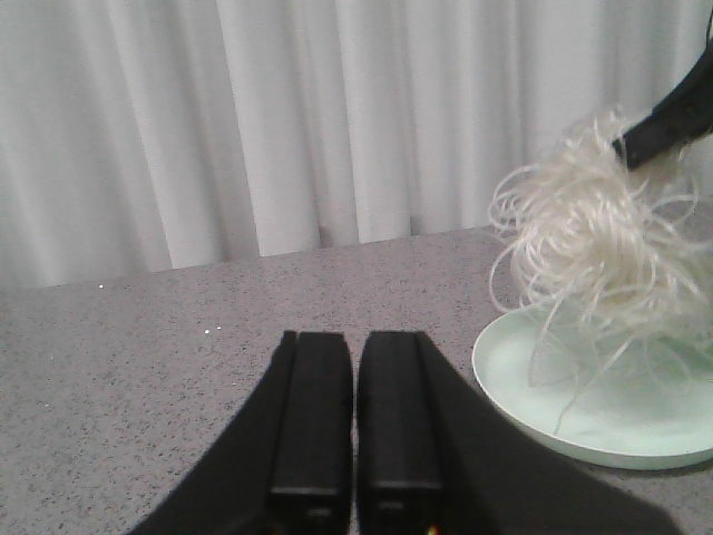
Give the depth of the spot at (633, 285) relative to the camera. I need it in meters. Close to 0.306 meters.
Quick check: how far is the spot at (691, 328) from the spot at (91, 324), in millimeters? Best guess: 548 millimeters.
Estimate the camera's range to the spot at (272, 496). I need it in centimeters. It's roughly 6.9 centimeters from the lens.
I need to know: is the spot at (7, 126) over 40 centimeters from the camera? yes
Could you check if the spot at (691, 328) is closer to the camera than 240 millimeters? no
